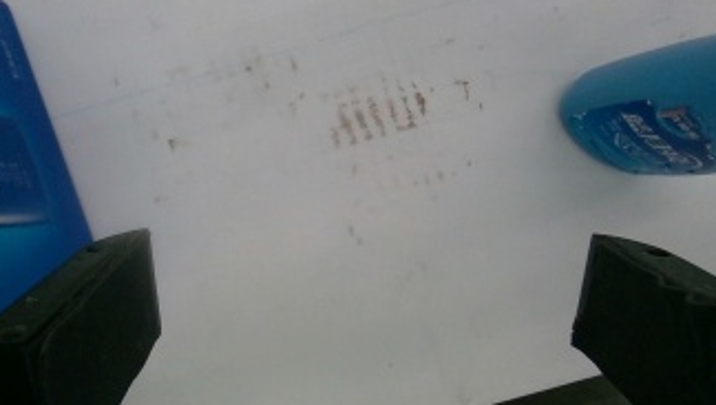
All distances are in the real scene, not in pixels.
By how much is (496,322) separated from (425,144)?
146mm

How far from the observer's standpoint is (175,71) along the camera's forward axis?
1.094 feet

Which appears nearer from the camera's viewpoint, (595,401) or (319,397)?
(319,397)

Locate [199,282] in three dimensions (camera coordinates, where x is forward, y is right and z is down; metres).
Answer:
(0.347, -0.118, 0.059)

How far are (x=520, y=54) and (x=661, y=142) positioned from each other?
114mm

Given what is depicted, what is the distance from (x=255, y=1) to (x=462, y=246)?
0.762 ft

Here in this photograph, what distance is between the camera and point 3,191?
248 millimetres

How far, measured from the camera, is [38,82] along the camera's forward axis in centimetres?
32.3

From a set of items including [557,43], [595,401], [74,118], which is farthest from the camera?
[595,401]

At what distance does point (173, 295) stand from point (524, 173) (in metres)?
0.276

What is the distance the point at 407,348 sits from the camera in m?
0.369

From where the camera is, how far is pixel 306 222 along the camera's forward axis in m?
0.352

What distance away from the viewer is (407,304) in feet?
1.200

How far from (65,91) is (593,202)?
39.4cm

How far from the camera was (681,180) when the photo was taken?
0.380 meters

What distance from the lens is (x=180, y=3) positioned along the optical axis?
1.083ft

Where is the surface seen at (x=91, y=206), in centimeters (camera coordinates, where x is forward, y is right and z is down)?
(33.4, -19.5, 0.3)

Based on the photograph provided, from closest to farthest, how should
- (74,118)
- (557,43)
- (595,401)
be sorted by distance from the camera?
(74,118)
(557,43)
(595,401)

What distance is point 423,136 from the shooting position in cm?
35.6

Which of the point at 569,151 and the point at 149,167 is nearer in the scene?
the point at 149,167

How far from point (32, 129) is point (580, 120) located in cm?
36.7

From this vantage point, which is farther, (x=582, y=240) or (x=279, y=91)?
(x=582, y=240)

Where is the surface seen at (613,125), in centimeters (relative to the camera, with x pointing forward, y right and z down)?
(31.6, 15.9, -4.8)
